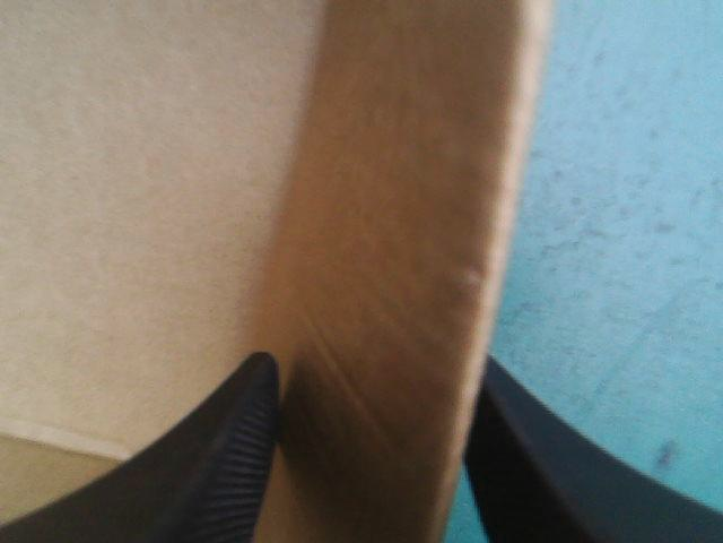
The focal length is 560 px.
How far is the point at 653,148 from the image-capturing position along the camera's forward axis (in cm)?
17.3

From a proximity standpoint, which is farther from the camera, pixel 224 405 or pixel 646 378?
pixel 646 378

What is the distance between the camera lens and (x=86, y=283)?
7.11 inches

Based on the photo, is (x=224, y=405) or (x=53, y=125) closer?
(x=224, y=405)

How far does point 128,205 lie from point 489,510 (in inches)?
5.38

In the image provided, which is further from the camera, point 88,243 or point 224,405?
point 88,243

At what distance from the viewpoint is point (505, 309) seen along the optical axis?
0.185 metres

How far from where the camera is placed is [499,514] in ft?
0.310

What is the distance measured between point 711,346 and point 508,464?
12.9cm

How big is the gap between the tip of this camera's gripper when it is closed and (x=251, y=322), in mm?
69

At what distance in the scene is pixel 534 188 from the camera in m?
0.178

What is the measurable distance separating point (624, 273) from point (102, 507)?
16.3 centimetres

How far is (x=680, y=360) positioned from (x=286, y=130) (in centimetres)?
14.6

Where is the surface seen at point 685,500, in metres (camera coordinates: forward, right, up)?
(0.069, 0.040, -0.031)

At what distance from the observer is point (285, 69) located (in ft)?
0.554

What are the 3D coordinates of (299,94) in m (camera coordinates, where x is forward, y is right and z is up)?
(0.169, -0.018, 0.046)

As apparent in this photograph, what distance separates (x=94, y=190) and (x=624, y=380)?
18.1 centimetres

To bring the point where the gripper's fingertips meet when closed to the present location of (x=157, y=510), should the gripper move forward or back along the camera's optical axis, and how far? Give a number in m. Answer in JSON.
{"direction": "back", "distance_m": 0.057}

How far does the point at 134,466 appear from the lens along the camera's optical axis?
0.253ft

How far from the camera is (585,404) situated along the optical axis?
0.615 feet

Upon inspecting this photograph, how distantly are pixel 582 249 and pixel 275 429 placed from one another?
0.378 ft

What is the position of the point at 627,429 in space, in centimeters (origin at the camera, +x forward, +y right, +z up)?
(18.8, 8.9, -6.1)

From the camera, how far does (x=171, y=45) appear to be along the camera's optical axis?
0.556 feet

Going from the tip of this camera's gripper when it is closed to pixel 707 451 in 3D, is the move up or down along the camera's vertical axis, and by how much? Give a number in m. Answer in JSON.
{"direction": "down", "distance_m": 0.036}

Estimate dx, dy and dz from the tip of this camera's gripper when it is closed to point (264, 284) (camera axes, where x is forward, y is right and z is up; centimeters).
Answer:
(5.6, -3.2, 2.0)
